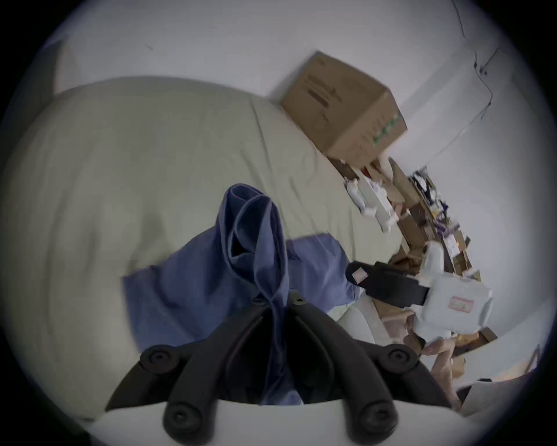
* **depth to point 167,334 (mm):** 136
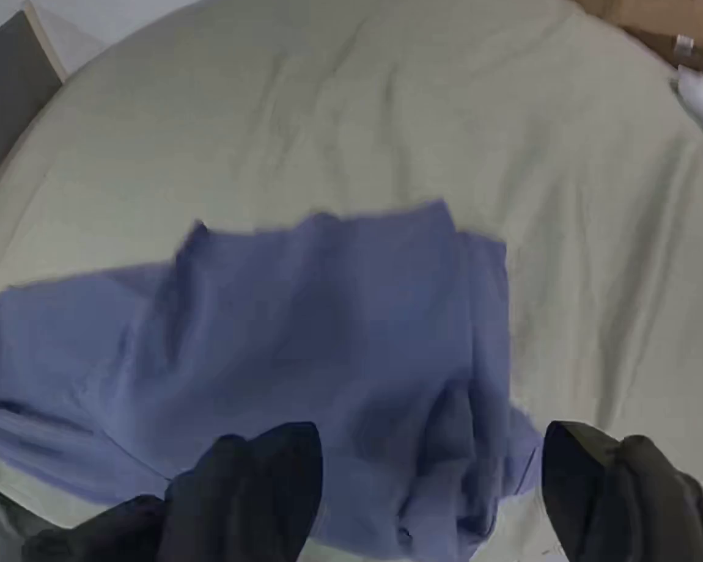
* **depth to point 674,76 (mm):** 275
